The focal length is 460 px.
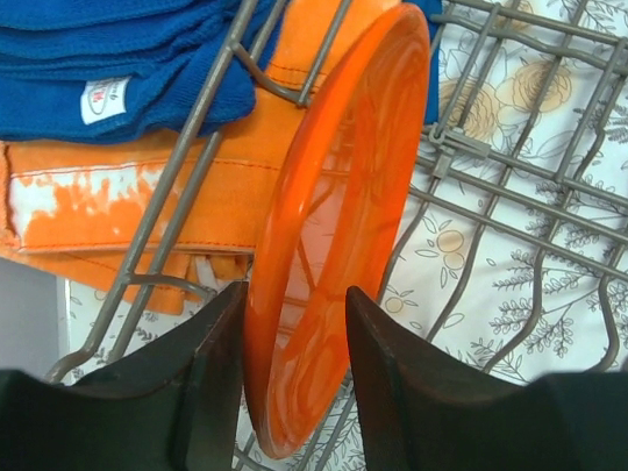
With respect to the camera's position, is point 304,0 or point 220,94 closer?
point 220,94

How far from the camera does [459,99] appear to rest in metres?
0.232

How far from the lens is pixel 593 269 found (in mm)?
207

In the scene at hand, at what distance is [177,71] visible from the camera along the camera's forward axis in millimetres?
176

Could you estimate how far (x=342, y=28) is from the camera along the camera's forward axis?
211mm

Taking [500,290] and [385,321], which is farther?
[500,290]

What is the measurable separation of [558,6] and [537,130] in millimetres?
63

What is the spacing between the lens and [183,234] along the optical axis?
7.90 inches

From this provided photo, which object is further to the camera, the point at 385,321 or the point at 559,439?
the point at 385,321

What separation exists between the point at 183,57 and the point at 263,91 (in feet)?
0.134

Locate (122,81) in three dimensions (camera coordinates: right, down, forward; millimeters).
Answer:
(-81, -65, 189)

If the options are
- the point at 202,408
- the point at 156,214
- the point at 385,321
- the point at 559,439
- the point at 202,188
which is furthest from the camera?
the point at 202,188

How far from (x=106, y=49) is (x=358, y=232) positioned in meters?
0.131

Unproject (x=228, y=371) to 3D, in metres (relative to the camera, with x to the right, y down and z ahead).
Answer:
(-0.020, 0.032, 0.106)

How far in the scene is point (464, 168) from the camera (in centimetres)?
22.9

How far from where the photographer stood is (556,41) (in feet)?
0.735

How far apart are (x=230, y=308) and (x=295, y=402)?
0.065 m

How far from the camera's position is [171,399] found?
0.208 ft

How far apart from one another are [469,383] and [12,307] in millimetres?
311

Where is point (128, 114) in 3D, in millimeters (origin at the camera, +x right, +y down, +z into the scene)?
(-75, -49, 182)

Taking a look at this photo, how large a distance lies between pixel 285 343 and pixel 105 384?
9.7 centimetres

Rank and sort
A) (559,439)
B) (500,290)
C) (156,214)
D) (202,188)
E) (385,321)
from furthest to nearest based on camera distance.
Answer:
1. (500,290)
2. (202,188)
3. (156,214)
4. (385,321)
5. (559,439)

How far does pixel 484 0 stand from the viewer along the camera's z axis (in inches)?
8.98
